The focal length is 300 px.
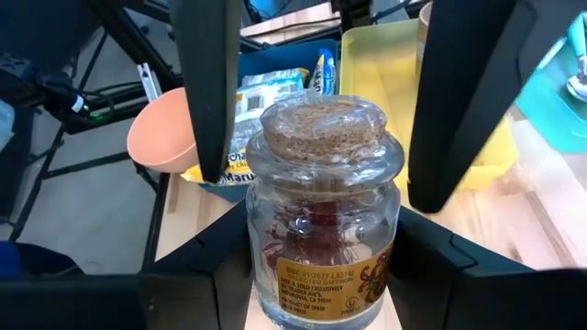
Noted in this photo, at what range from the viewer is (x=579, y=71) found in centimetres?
38.3

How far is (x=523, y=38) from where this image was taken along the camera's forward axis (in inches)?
2.47

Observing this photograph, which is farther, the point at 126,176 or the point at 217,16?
the point at 126,176

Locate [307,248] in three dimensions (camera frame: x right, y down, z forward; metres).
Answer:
(0.003, 0.019, 0.065)

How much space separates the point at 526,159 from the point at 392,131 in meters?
0.162

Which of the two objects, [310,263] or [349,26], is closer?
[310,263]

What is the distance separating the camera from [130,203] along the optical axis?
1630 millimetres

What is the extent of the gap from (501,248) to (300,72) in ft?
1.098

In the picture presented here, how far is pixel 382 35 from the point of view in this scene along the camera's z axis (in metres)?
0.469

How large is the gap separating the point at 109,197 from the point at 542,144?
192.2cm

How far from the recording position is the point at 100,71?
8.375 feet

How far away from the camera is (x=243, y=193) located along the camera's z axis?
392 millimetres

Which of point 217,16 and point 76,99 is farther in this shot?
point 76,99

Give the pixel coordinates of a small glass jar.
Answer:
(323, 220)

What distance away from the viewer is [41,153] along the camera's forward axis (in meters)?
2.135

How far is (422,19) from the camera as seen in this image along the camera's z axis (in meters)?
0.368

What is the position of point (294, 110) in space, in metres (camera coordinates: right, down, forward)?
(0.001, -0.013, 0.072)

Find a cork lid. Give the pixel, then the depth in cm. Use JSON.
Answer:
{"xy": [323, 133], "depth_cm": 6.1}

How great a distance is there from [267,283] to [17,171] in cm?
267.4
